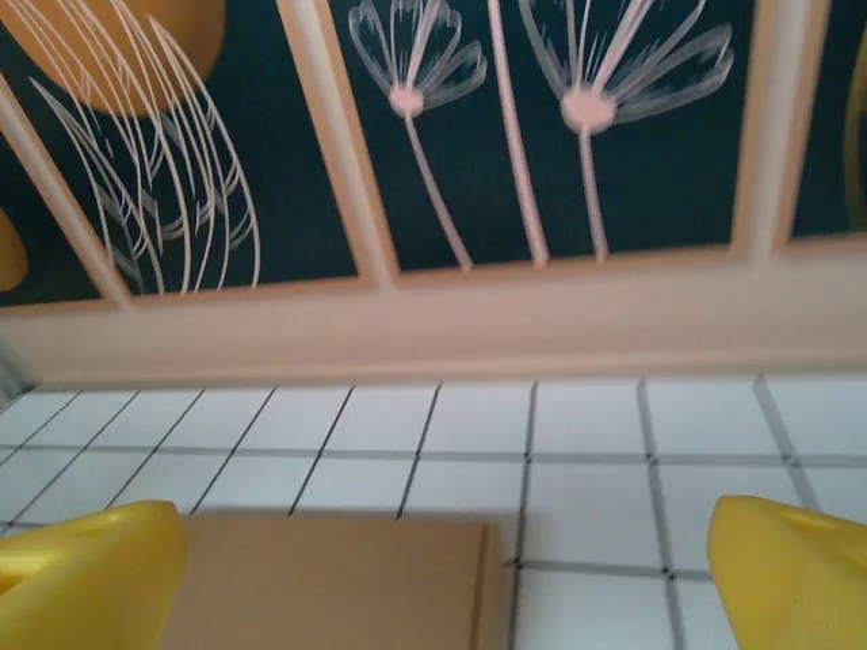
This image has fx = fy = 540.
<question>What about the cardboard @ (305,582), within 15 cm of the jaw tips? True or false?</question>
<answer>False</answer>
